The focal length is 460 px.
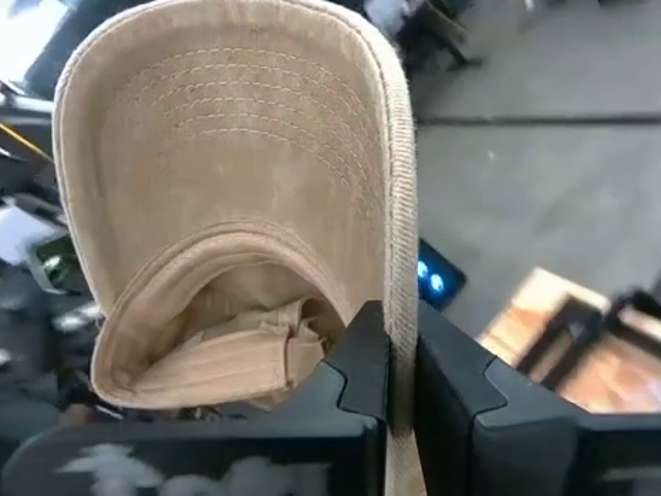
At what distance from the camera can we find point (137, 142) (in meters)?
0.18

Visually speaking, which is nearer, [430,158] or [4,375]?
[4,375]

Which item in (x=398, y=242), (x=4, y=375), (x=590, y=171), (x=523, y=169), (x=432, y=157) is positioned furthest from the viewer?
(x=432, y=157)

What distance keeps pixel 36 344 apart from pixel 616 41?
3216 millimetres

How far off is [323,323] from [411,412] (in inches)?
3.85

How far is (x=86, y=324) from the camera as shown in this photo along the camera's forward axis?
0.35m

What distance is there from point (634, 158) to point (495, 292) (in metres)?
0.84

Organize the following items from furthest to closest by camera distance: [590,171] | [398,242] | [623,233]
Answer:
[590,171]
[623,233]
[398,242]

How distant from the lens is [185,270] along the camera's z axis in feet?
0.61

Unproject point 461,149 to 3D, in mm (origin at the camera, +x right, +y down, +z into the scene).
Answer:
(970, -725, 3367)

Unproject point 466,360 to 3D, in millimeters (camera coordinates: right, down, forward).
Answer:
(22, 18, 73)

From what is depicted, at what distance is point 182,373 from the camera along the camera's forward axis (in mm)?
183

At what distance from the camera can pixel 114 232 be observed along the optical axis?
0.18 meters

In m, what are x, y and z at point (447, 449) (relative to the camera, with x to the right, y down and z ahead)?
(0.018, 0.031, 0.070)

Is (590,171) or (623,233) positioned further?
(590,171)

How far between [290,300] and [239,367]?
3.4 centimetres

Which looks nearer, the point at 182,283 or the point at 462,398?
the point at 462,398

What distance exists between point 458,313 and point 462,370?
2264mm

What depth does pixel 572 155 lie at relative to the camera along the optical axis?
90.60 inches

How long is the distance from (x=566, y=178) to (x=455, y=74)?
8.520ft

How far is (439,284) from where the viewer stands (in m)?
2.31

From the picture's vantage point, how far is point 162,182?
0.18 m

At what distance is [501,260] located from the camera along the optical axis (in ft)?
7.30
